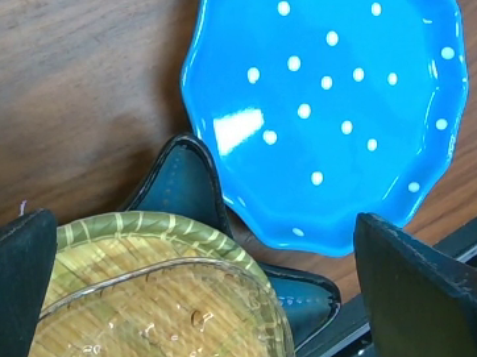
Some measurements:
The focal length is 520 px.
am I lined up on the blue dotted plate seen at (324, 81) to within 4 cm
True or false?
false

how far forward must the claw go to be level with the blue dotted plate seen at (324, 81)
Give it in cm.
14.5 cm or so.

